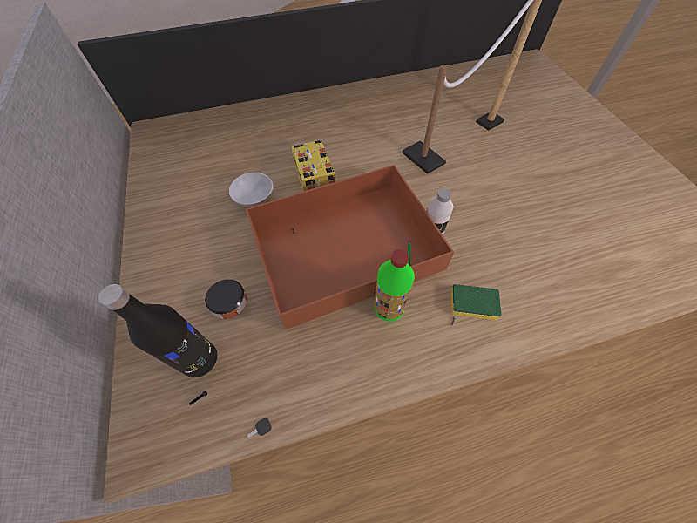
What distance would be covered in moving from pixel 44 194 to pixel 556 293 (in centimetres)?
109.8

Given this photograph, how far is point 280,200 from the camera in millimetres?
834

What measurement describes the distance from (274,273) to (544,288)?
0.63 m

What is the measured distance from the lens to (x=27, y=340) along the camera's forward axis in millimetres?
541

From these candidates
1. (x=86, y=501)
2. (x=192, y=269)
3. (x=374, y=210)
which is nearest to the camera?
(x=86, y=501)

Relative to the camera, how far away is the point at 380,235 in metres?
0.86

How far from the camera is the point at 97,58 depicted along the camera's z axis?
952 millimetres

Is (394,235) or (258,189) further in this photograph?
(258,189)

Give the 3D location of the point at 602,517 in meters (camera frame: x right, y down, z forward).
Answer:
(0.902, 0.908, 1.199)

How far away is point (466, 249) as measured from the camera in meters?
0.84

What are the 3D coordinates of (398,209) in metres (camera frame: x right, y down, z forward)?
(0.134, -0.139, 0.904)

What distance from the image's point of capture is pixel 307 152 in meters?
0.93

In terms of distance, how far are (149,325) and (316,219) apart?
1.598 feet

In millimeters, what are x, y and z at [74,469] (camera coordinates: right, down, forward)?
(-461, 350, 568)

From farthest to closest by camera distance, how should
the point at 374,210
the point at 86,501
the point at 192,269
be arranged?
the point at 374,210 > the point at 192,269 > the point at 86,501

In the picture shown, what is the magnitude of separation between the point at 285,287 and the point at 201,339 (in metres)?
0.22

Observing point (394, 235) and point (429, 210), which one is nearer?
point (429, 210)

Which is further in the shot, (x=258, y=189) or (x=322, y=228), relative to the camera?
(x=258, y=189)

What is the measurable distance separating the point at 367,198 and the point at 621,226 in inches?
25.97

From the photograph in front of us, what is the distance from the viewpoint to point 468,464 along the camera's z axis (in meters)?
1.29

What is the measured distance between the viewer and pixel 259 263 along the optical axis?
82.3 centimetres

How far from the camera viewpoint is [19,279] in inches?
21.90

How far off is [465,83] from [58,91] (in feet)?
3.97
